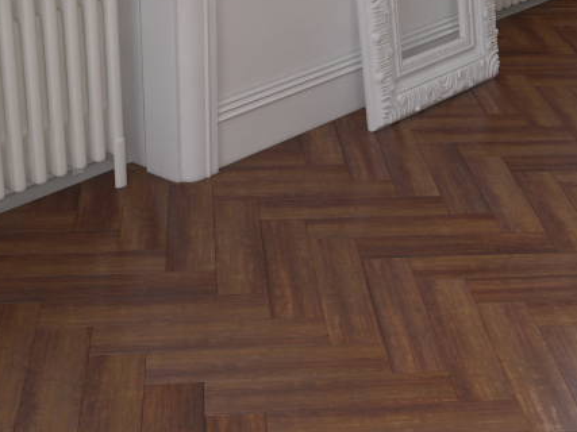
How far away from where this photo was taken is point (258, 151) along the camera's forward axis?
405cm

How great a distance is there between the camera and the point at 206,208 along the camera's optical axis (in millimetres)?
3650

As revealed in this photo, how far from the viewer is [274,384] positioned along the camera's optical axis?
2.81 m

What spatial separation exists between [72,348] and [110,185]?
948 mm

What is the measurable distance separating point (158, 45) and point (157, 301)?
0.90 m

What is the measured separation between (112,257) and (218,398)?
0.76m

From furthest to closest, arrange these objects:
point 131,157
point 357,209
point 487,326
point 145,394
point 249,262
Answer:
point 131,157, point 357,209, point 249,262, point 487,326, point 145,394

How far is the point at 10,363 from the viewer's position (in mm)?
2884

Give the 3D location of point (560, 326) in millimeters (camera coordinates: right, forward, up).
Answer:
(694, 3034, -282)

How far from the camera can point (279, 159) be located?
3992mm

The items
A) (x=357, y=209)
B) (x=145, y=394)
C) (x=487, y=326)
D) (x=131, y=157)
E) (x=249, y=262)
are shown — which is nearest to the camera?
(x=145, y=394)

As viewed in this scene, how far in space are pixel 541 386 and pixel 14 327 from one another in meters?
1.29

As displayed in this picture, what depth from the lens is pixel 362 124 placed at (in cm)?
429

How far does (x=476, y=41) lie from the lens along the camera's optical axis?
4.65 meters

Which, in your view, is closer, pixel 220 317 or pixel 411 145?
pixel 220 317

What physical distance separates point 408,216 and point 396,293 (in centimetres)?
48

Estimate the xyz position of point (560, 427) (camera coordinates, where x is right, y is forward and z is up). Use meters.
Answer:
(0.60, 2.65, -0.47)

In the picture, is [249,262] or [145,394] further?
[249,262]

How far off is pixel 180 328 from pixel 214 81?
3.31 ft

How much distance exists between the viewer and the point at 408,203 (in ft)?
12.1

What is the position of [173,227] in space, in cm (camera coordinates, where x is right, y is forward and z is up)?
(-33, 353, -3)

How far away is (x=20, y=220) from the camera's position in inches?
140

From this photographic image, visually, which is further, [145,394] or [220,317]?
[220,317]
